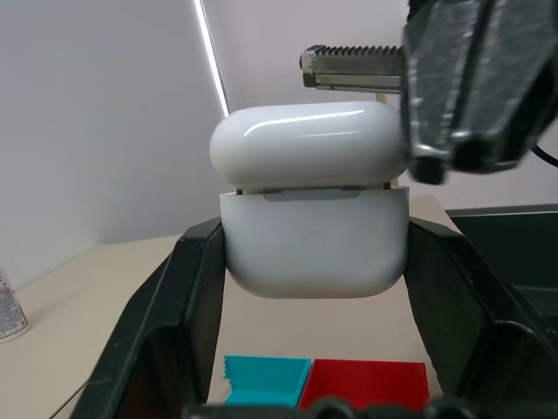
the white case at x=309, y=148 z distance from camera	7.5 centimetres.
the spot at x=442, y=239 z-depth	7.5 centimetres.
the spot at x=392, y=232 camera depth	8.4 centimetres.
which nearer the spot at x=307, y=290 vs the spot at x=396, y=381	The spot at x=307, y=290.
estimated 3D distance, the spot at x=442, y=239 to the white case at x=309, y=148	3.5 centimetres.
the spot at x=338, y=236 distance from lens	8.4 centimetres.
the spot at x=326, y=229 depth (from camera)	8.4 centimetres.
